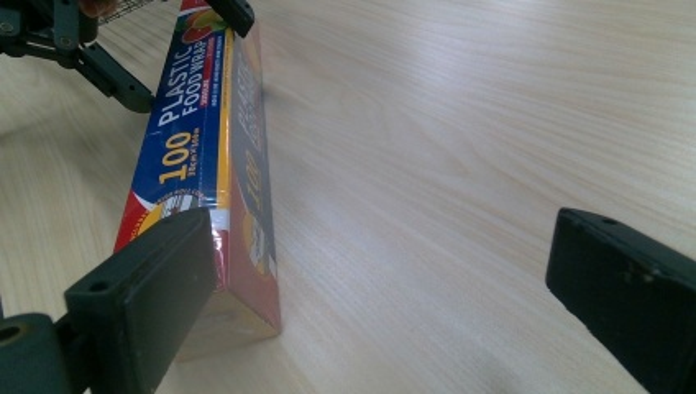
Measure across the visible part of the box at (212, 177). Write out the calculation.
True size ≈ 7.4 cm
Edge pixels: (132, 183), (267, 173)
Size in the image = √((267 - 132)² + (183 - 173)²) = 135 px
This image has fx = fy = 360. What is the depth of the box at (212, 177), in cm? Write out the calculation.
Depth = focal length · true size / size in the image = 360 · 7.4 / 135 = 19.7 cm
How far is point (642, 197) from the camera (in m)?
0.17
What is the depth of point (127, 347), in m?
0.06
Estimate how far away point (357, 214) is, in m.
0.20
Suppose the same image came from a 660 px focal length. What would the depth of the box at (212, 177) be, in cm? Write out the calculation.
Depth = focal length · true size / size in the image = 660 · 7.4 / 135 = 36.2 cm
